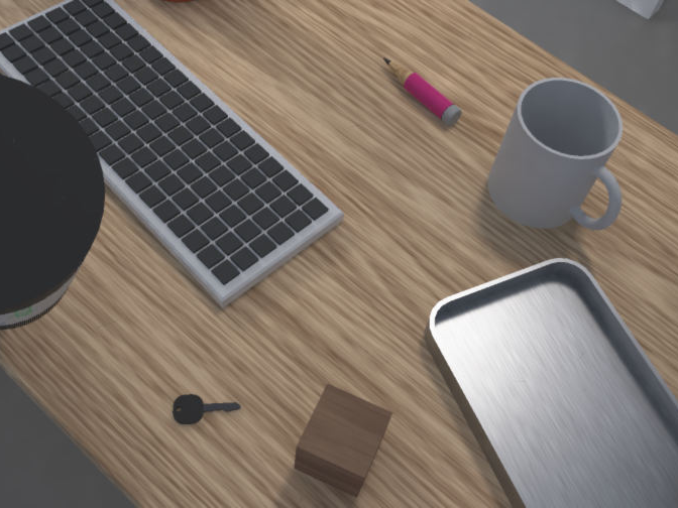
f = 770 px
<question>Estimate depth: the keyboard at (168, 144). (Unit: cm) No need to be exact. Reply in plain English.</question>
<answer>The z-distance from the camera to the keyboard at (168, 144) is 67 centimeters.</answer>
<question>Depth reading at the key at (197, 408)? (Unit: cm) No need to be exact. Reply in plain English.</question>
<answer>From the lens, the key at (197, 408) is about 56 centimeters away.</answer>
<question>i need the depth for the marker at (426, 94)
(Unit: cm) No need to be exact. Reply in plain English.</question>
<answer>The z-distance from the camera to the marker at (426, 94) is 73 centimeters.</answer>
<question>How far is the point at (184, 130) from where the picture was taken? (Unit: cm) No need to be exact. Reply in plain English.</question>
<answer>From the lens, the point at (184, 130) is about 68 centimeters away.</answer>
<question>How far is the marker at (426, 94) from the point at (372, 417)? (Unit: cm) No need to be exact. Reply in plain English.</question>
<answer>As the crow flies, the marker at (426, 94) to the point at (372, 417) is 34 centimeters.</answer>
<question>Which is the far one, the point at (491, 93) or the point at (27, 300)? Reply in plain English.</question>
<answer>Comparing the point at (491, 93) with the point at (27, 300), the object at greater depth is the point at (491, 93).</answer>
